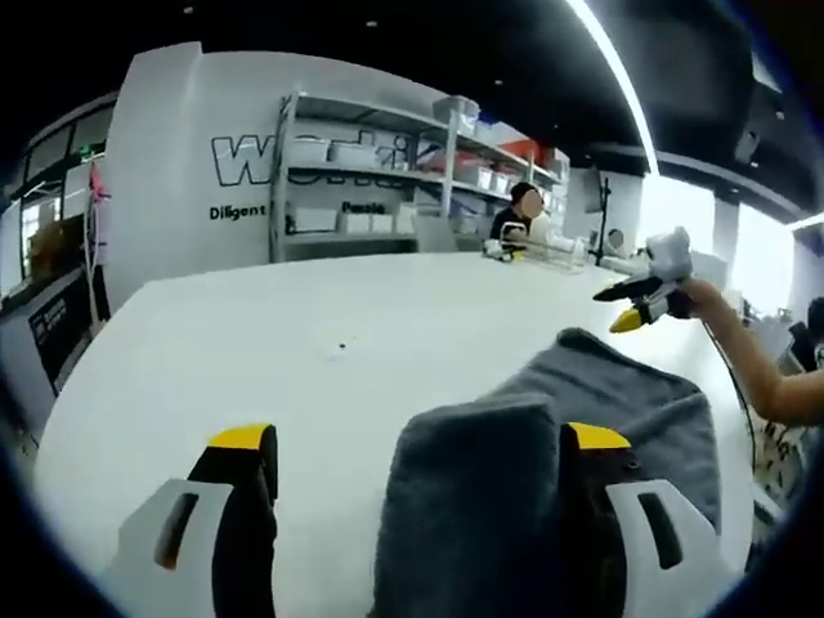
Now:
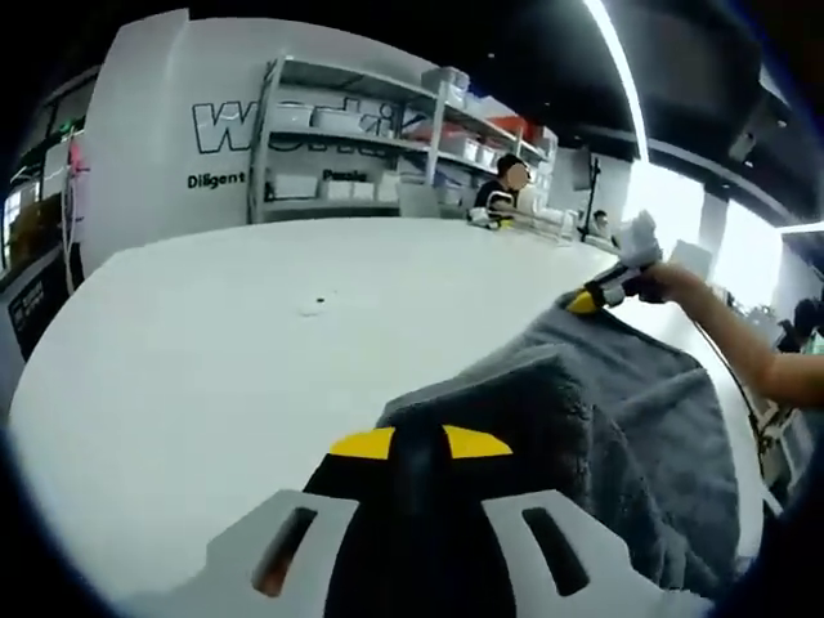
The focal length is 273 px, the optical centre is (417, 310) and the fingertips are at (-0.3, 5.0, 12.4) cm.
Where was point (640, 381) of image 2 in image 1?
[628, 412]
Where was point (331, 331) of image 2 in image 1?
[351, 373]
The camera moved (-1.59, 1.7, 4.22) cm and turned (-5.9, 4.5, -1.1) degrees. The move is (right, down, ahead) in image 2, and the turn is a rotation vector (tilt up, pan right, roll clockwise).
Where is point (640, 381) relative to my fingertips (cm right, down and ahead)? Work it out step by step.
Same point in image 1: (628, 412)
Lens distortion: too large to triangulate
Estimated depth ≈ 21.1 cm
Right of the camera ≈ 23.8 cm
Down from the camera ≈ 7.6 cm
From the fingertips = (right, down, depth) − fingertips = (23.8, 7.6, 21.1) − (-0.3, 5.0, 12.4) = (24.1, 2.6, 8.7) cm
Between the fingers? no
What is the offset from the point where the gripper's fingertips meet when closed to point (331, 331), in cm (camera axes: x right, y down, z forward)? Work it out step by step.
Same point in image 1: (351, 373)
Lens distortion: too large to triangulate
Estimated depth ≈ 24.8 cm
Right of the camera ≈ -8.1 cm
Down from the camera ≈ 2.0 cm
From the fingertips = (right, down, depth) − fingertips = (-8.1, 2.0, 24.8) − (-0.3, 5.0, 12.4) = (-7.8, -3.0, 12.4) cm
Between the fingers? no
